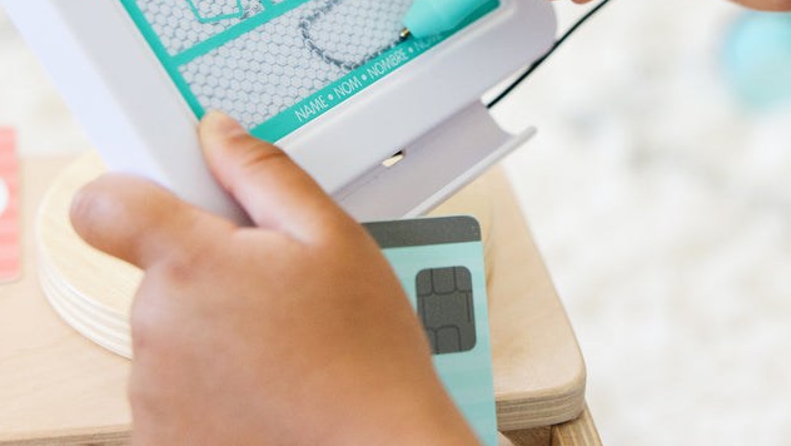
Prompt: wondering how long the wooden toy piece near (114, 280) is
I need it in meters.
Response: approximately 0.106 m

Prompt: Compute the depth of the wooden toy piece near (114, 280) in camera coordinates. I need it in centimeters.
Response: approximately 39.7 cm

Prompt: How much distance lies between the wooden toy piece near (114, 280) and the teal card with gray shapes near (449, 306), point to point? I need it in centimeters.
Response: approximately 8.0 cm

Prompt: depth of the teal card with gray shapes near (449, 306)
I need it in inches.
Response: approximately 14.7 in

